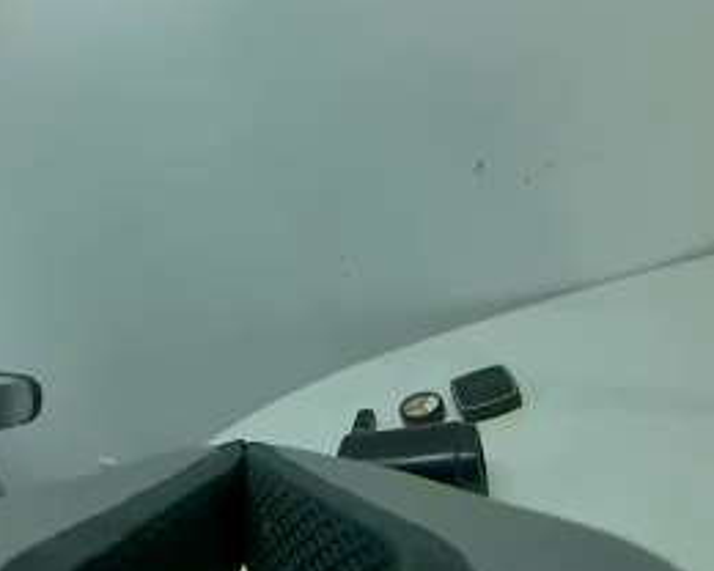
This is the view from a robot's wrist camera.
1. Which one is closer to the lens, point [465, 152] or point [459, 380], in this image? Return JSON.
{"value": "point [459, 380]"}
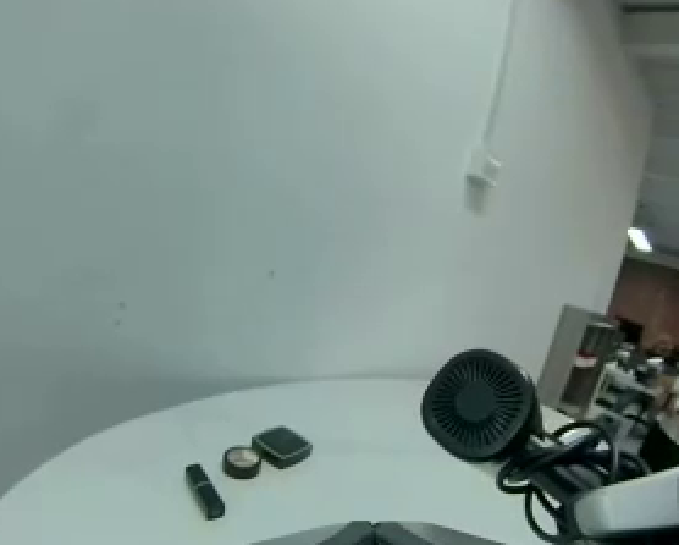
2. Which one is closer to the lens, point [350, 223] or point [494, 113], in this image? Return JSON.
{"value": "point [350, 223]"}
